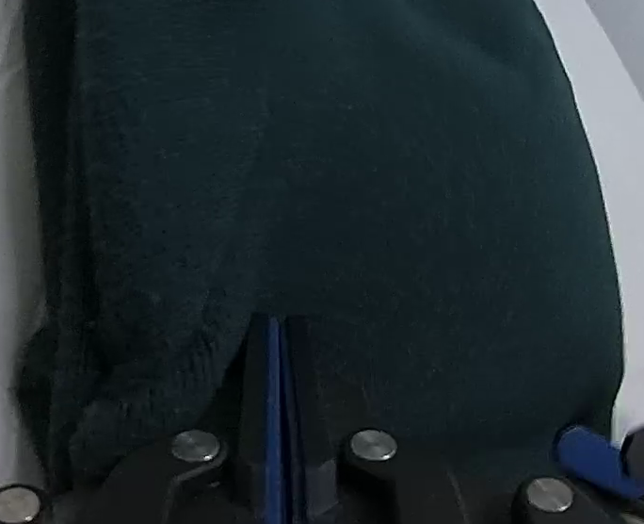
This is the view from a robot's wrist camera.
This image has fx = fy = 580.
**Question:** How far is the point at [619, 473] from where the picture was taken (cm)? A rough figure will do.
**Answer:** around 21cm

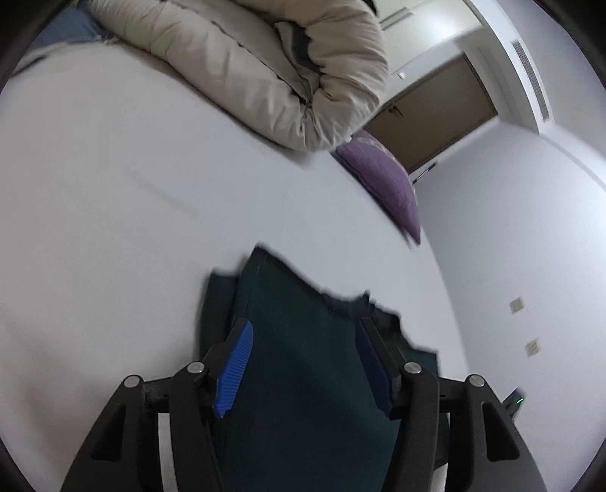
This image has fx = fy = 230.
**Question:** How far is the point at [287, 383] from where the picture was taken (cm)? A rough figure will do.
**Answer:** around 18cm

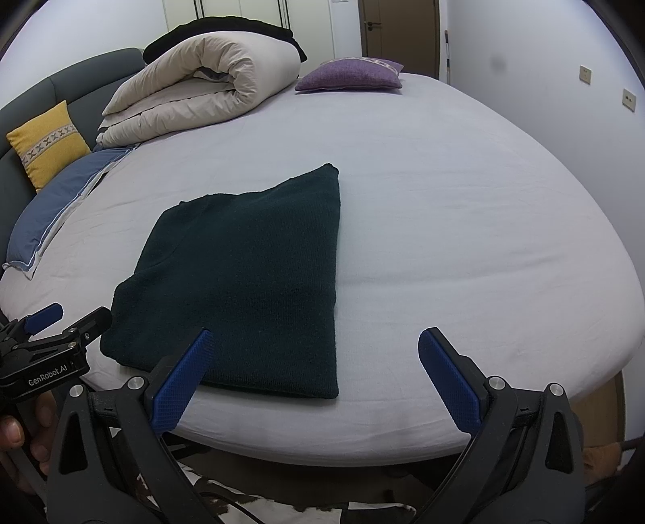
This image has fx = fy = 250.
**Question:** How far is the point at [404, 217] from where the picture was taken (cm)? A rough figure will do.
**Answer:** around 26cm

